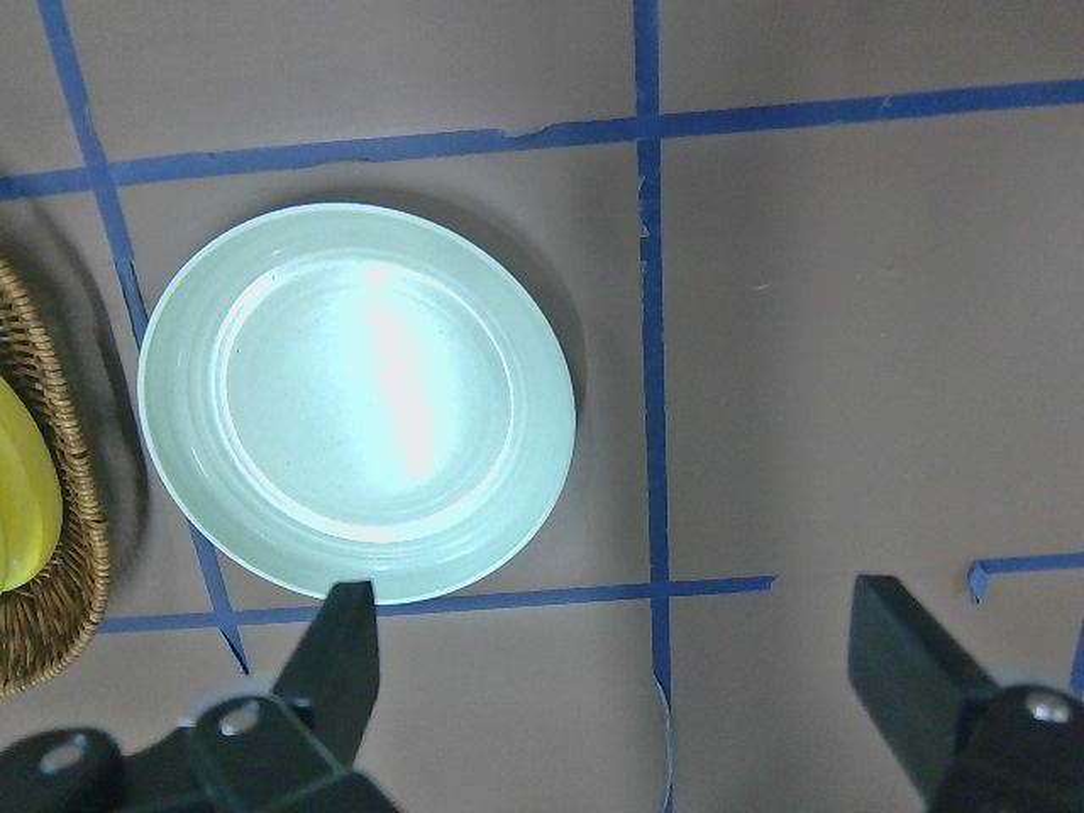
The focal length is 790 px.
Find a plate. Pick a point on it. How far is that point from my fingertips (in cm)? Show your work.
Where the fingertips would meet: pixel (612, 597), depth ≈ 15.9 cm
Plate: pixel (359, 410), depth ≈ 37.9 cm
Forward = object depth − fingertip depth = 37.9 − 15.9 = 22.0 cm
Right of the fingertips ≈ -10.5 cm
Down from the fingertips ≈ -3.6 cm
Straight-line distance = √(forward² + right² + down²) = √(22.0² + (-10.5)² + (-3.6)²) = 24.6 cm
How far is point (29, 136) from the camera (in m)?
0.34
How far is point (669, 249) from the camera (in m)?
0.36
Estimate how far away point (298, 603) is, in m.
0.43
